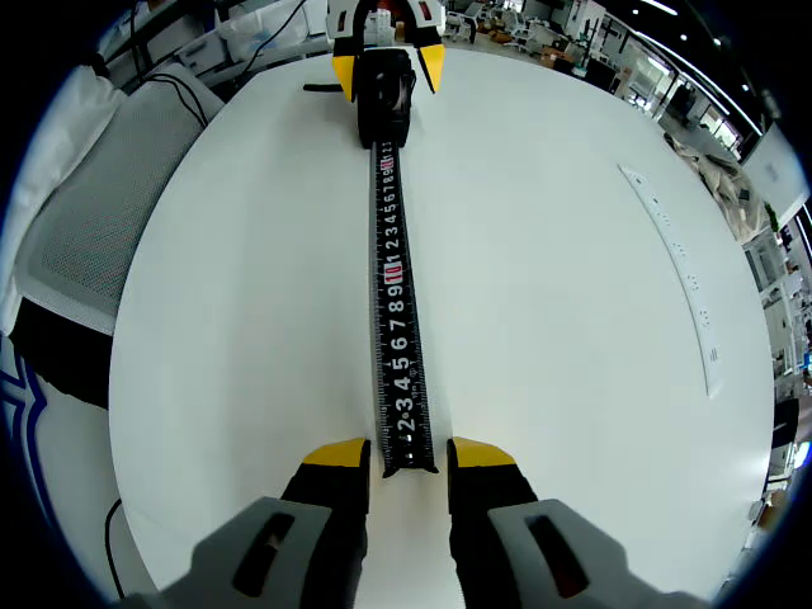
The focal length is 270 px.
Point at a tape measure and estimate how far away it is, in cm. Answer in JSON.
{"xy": [404, 425], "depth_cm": 11.6}
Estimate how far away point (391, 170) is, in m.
0.18
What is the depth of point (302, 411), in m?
0.13
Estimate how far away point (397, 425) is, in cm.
11.7
